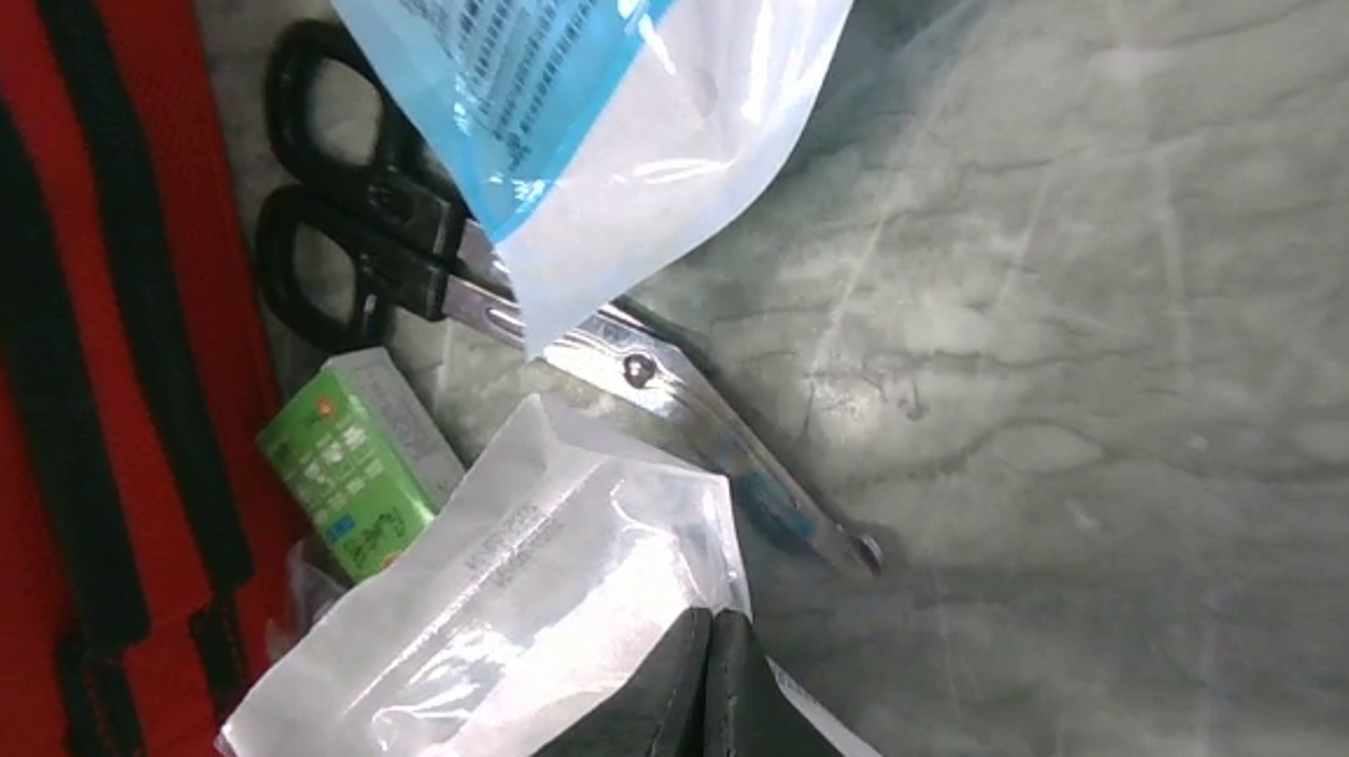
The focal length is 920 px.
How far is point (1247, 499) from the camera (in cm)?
13.7
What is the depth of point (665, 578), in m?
0.16
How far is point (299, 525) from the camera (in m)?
0.21
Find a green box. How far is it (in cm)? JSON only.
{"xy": [359, 450], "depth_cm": 18.3}
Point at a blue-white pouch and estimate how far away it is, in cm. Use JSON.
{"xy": [606, 105], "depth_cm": 13.4}
